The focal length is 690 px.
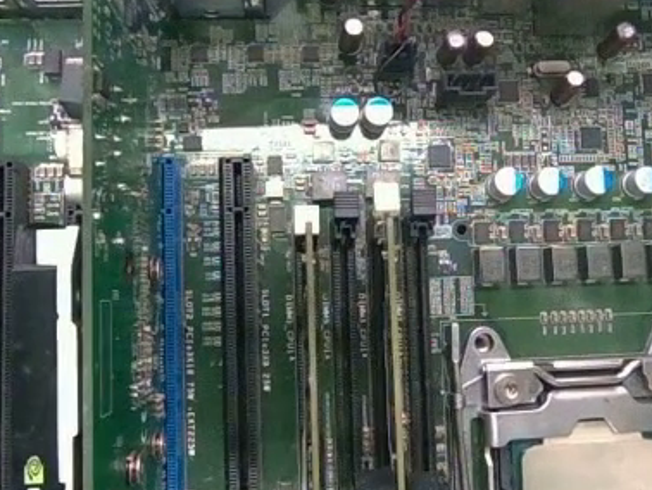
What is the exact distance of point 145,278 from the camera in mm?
159

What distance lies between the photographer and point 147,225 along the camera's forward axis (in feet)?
0.535

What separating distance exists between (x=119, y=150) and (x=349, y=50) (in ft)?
0.270

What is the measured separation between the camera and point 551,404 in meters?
0.186

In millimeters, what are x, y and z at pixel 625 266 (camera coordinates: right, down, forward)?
(85, 6, 190)

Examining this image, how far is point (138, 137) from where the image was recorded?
15.4 cm

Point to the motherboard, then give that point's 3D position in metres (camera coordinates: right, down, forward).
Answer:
[568,126], at (0.072, -0.035, 0.199)

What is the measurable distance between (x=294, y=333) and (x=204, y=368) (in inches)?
1.02

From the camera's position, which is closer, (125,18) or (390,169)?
(125,18)

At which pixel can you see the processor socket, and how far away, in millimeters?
(594, 480), 183 millimeters

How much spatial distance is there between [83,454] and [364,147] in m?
0.114

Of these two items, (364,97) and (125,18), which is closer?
(125,18)

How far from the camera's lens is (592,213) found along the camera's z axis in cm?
19.6

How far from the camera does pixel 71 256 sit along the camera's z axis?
0.401 ft

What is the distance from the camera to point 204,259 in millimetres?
190

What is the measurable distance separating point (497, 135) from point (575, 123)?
24mm

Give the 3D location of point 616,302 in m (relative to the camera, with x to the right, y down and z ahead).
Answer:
(0.085, 0.017, 0.195)

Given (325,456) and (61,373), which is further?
(325,456)

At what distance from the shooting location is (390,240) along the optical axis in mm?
173
